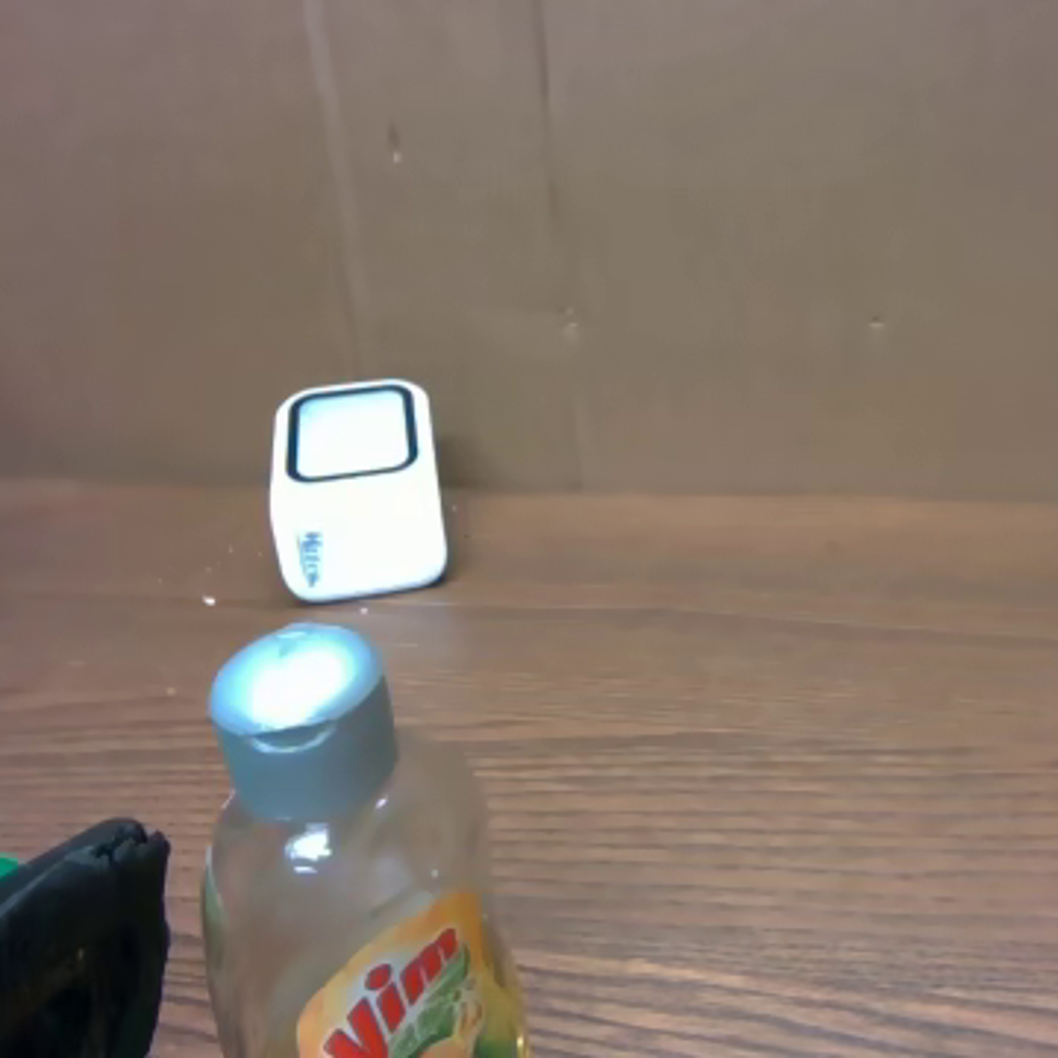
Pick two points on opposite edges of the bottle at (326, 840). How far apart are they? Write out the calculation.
True size ≈ 5.3 cm
Edge pixels: (213, 840), (483, 840)
Size in the image = 483 - 213 = 270 px
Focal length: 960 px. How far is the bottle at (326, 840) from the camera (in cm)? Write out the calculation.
Distance from the camera = focal length × true size / size in the image = 960 × 5.3 / 270 = 18.8 cm
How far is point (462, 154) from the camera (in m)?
0.57
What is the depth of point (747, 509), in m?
0.62
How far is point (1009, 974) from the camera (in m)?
0.29
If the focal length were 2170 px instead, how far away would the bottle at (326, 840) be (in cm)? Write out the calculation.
Distance from the camera = focal length × true size / size in the image = 2170 × 5.3 / 270 = 42.6 cm
